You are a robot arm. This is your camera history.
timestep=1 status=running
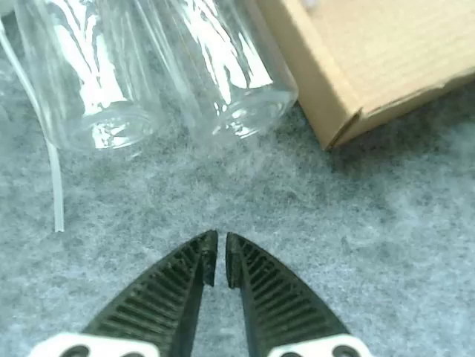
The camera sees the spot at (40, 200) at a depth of 141 mm.
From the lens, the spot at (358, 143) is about 138 mm away.
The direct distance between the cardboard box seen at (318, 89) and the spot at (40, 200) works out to 121 mm.
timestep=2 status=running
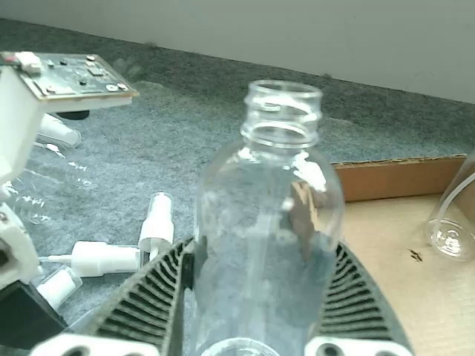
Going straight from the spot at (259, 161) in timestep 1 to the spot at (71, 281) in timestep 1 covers 90 mm.
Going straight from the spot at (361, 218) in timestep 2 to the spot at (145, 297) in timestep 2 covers 212 mm.
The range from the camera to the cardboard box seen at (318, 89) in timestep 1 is 108 mm.
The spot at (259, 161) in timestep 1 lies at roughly 139 mm from the camera.
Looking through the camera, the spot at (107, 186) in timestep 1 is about 141 mm away.
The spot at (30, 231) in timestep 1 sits 139 mm from the camera.
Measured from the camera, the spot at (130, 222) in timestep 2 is 253 mm away.
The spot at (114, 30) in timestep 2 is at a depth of 472 mm.
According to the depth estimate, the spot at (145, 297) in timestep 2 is 90 mm from the camera.
